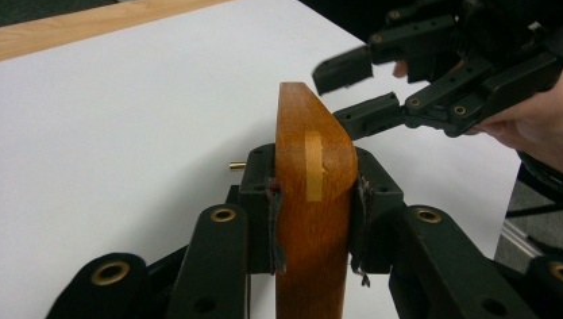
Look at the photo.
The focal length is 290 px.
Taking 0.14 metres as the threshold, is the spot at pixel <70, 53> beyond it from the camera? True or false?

True.

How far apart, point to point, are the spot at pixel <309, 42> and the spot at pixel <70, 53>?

~0.324 metres.

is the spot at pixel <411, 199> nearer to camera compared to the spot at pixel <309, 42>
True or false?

True.

